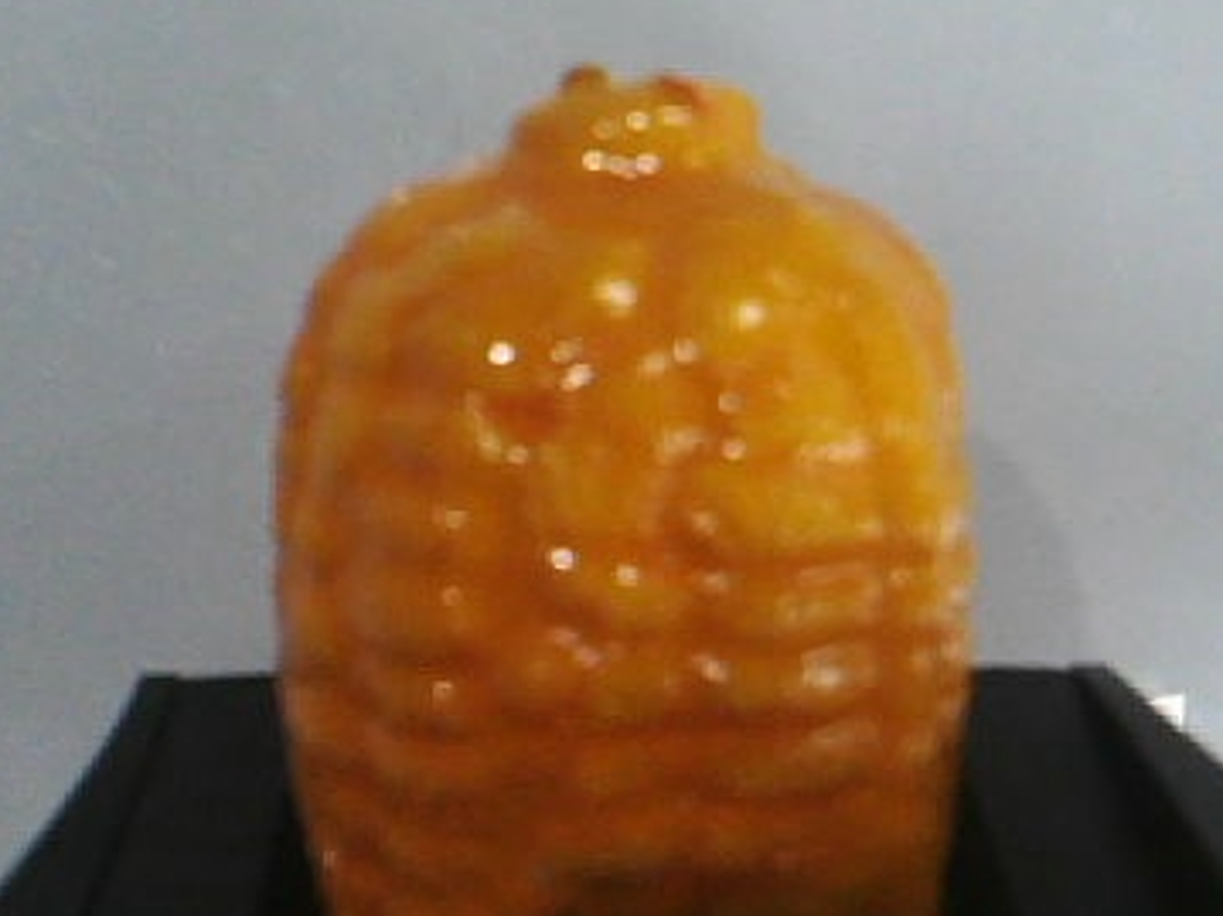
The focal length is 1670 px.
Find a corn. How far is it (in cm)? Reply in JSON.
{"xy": [628, 549], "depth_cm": 8.4}
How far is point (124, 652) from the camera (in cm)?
15.8
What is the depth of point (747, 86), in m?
0.150
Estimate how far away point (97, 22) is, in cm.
15.2
